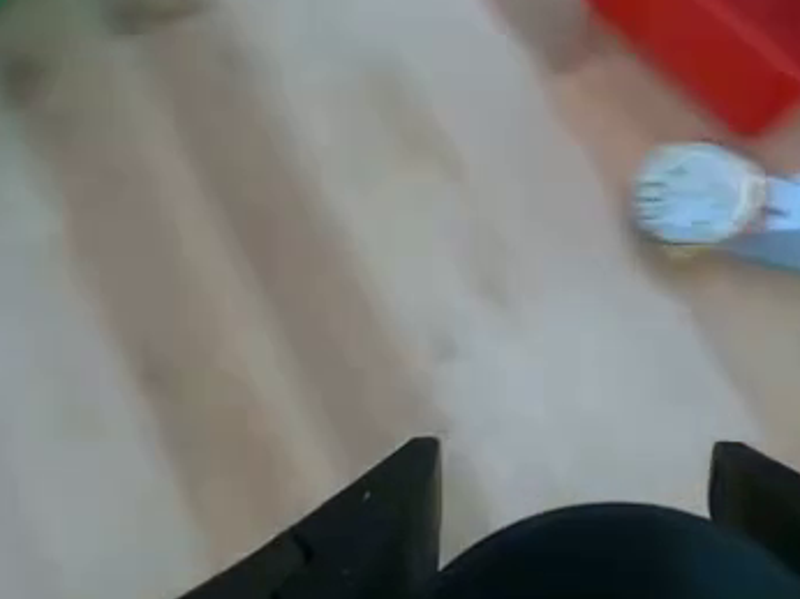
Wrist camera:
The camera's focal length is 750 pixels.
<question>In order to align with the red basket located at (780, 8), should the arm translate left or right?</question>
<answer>right</answer>
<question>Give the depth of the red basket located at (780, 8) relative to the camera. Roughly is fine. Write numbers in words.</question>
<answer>thirty centimetres</answer>
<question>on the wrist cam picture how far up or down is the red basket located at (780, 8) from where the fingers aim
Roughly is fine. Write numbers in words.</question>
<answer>up: eight centimetres</answer>
